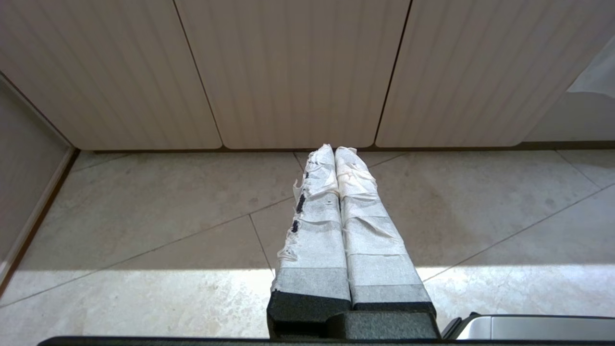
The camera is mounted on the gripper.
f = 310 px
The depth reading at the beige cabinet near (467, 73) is 69 centimeters.
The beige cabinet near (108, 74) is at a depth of 68 centimeters.
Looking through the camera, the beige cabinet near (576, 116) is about 82 centimeters away.
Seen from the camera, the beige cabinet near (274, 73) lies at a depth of 68 centimeters.
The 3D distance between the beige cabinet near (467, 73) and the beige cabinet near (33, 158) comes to 110 centimeters.
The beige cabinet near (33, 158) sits 82 centimeters from the camera.
